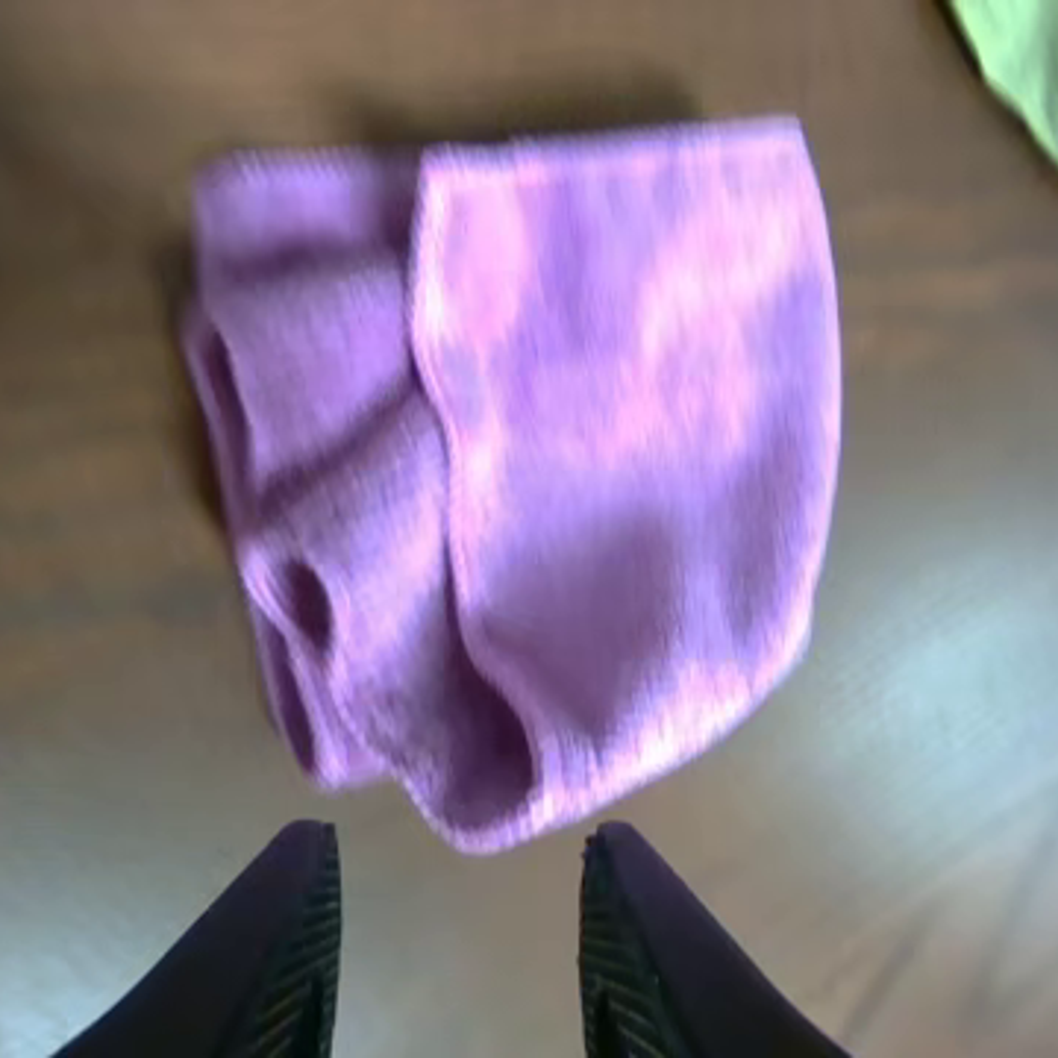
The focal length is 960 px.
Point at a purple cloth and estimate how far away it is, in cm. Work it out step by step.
Pixel: (512, 336)
Opposite edges: (499, 147), (544, 830)
Size in pixels = sqrt((544 - 499)**2 + (830 - 147)**2) = 684 px
Real size ~ 12.7 cm
Distance = focal length * real size / size in pixels = 960 * 12.7 / 684 = 17.8 cm
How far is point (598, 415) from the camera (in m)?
0.21
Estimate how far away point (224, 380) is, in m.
0.18
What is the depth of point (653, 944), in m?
0.07
